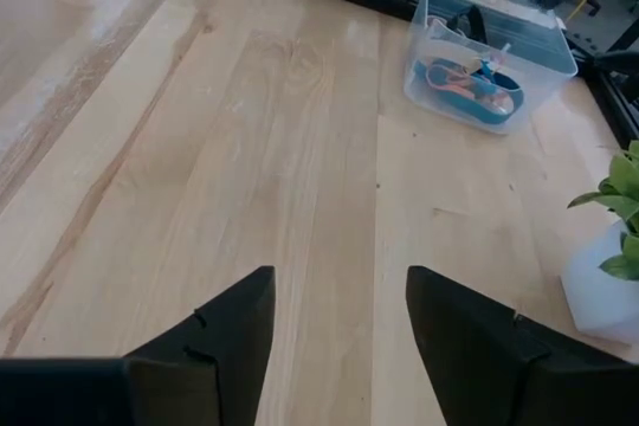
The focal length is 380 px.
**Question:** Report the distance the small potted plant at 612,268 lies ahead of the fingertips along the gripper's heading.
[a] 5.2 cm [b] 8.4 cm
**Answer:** b

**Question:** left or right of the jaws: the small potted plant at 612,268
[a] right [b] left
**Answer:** a

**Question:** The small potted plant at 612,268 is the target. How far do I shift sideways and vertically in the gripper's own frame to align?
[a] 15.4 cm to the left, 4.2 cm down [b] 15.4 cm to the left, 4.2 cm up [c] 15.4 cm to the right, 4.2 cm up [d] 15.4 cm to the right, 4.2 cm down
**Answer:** d

